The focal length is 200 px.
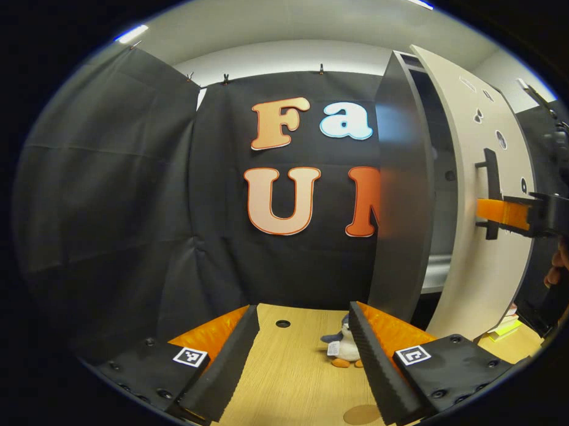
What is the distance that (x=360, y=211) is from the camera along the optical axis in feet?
2.214

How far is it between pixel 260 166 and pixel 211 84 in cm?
70.4

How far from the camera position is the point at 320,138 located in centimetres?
75.1

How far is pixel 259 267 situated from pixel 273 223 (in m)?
0.232

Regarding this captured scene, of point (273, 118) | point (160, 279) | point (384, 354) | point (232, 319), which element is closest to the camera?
point (384, 354)

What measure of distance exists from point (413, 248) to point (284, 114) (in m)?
0.799

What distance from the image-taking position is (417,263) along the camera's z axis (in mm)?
269

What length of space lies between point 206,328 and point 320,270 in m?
0.685

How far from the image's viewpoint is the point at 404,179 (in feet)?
1.170

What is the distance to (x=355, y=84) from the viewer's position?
0.719m

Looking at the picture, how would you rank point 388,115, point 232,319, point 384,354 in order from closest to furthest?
point 384,354, point 232,319, point 388,115

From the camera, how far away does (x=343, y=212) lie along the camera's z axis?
70.2 cm

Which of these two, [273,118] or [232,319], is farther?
[273,118]

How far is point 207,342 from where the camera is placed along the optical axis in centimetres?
8.2

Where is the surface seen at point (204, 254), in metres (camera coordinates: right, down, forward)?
(-0.367, 0.209, 0.820)

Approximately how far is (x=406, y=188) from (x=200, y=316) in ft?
3.192

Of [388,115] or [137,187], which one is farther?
[137,187]

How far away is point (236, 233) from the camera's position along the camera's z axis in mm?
845

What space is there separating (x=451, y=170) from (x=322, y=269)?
2.123 ft

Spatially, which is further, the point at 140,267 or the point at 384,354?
the point at 140,267

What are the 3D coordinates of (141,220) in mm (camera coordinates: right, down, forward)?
(-540, 27, 596)

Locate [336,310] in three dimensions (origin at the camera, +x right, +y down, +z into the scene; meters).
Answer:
(0.214, 0.470, 0.710)

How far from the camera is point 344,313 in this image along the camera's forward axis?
2.224 feet
